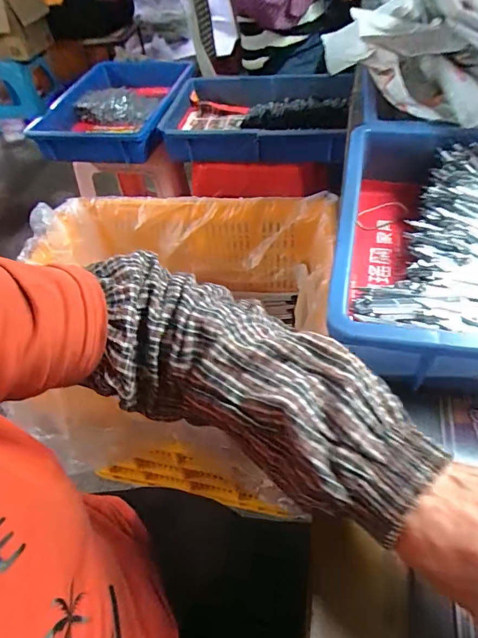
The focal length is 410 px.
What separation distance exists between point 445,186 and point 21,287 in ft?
1.273

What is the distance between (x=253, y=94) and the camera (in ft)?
3.298

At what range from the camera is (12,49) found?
6.408 feet

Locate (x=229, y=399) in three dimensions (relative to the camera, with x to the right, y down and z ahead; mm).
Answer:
(-6, 49, 251)

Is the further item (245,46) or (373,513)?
(245,46)

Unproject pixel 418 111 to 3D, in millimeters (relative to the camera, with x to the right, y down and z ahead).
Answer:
(194, -224, 443)

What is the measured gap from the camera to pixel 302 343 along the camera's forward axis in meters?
0.257

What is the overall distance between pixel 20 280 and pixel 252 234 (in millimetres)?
547

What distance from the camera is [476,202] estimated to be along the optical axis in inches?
15.67

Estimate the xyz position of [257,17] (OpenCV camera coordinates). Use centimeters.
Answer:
(5.0, -80.1, 109.1)

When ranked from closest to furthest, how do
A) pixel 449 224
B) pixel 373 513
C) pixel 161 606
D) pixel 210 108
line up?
pixel 373 513
pixel 161 606
pixel 449 224
pixel 210 108

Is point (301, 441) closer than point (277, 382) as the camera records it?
Yes

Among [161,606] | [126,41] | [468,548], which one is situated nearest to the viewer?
[468,548]

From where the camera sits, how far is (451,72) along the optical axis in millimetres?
444

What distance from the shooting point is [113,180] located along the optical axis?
107.4 centimetres

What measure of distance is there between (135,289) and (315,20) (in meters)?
1.135

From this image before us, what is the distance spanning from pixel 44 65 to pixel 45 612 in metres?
2.854

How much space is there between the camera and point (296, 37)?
1.094 m

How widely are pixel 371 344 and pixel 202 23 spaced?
155.5 centimetres

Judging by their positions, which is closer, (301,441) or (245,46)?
(301,441)

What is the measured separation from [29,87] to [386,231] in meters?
2.465

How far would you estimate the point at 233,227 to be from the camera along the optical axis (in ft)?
2.415

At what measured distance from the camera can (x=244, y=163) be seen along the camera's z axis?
875mm
